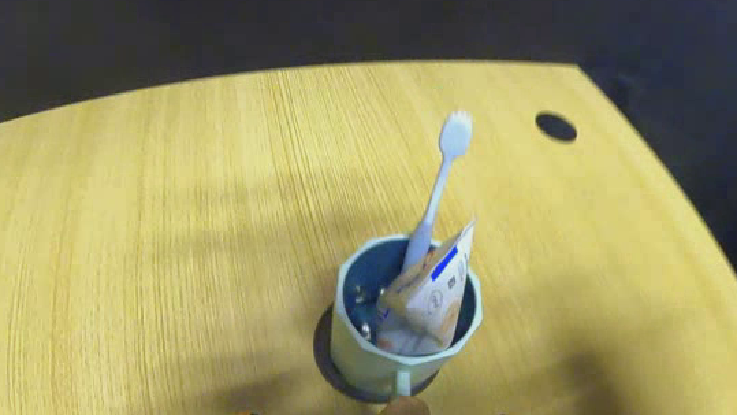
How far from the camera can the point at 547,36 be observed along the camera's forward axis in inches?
20.46

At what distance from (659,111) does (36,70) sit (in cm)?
83.9

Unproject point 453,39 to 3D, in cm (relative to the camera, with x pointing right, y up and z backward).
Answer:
(10.1, 23.4, -49.1)

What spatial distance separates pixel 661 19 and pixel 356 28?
0.411 metres

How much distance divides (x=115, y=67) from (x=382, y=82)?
0.298m

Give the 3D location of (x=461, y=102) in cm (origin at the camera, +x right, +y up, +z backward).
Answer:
(10.6, 13.8, -48.1)

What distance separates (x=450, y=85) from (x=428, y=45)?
0.204ft

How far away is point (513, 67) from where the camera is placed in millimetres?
551

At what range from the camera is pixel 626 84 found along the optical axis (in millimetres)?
567

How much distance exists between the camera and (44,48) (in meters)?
0.326

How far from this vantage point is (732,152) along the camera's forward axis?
547mm

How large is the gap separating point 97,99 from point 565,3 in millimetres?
581

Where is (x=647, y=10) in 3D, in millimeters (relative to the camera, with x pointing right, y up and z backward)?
(367, 309, -443)

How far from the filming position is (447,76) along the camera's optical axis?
51.0cm

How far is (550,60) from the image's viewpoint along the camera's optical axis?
0.566 meters

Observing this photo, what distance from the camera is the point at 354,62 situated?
19.36 inches

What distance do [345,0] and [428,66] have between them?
0.502 feet

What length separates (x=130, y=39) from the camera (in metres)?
0.366
